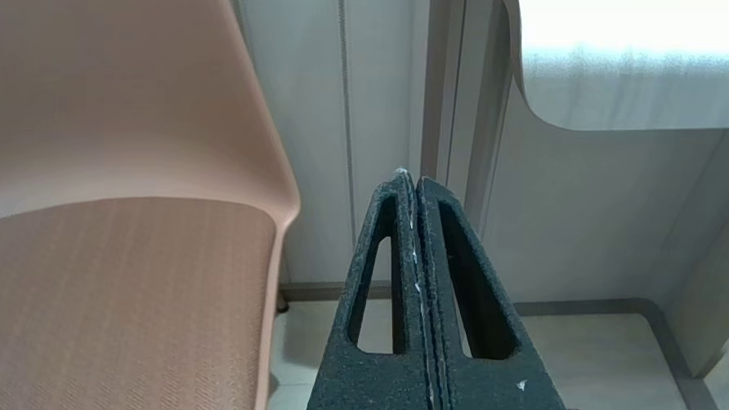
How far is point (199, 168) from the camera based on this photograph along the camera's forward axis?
0.594m

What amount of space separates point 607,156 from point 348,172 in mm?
372

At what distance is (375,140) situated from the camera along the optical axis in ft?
2.434

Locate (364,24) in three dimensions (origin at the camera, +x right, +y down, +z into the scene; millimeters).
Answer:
(-1, -206, 608)

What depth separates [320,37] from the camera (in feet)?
2.052

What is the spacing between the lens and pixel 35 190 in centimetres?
57.9

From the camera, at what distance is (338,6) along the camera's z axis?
1.948ft

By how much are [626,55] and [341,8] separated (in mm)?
389

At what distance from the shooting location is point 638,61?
0.271 m

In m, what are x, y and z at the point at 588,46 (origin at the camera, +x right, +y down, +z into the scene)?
(0.113, -0.080, 0.269)

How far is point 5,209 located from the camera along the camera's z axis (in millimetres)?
576

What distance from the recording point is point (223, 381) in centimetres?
41.5

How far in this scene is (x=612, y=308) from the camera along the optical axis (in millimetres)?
1000

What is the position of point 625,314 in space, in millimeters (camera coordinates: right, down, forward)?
(492, 207, 1000)

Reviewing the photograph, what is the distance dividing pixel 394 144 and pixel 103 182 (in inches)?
14.66
